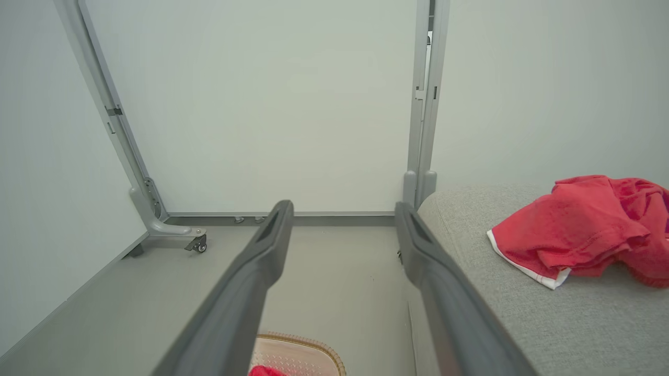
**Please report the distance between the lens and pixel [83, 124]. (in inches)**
27.1 in

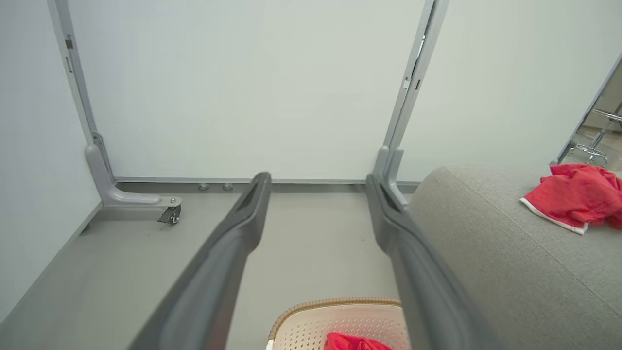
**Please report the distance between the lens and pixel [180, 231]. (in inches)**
28.8 in

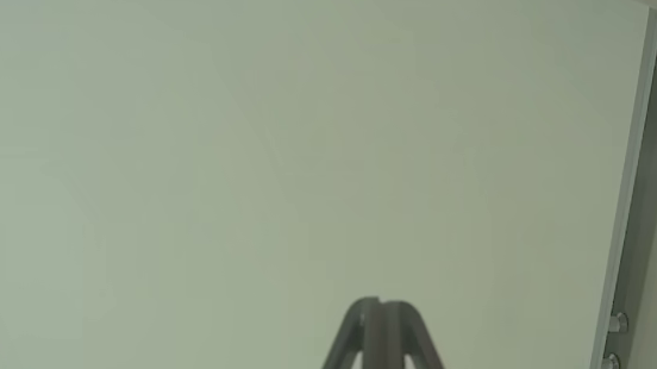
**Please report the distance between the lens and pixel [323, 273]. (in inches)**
35.4 in

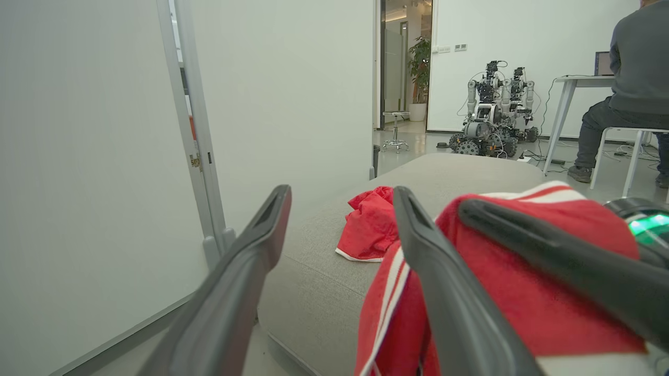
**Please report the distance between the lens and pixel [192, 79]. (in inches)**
27.7 in

